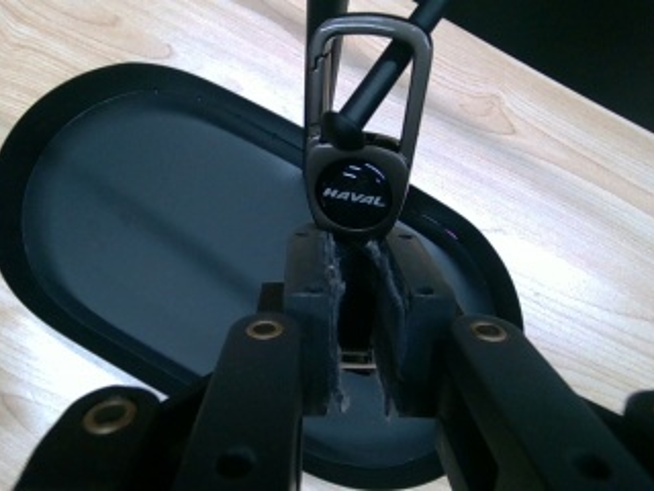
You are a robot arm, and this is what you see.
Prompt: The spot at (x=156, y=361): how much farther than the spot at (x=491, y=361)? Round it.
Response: 18 cm.

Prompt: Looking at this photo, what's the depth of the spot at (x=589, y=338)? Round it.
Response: 27 cm.

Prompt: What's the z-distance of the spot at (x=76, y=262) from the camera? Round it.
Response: 25 cm.

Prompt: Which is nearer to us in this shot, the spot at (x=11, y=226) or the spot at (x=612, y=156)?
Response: The spot at (x=11, y=226).

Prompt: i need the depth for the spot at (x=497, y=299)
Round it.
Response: 26 cm.

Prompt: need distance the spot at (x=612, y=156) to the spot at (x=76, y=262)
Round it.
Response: 34 cm.

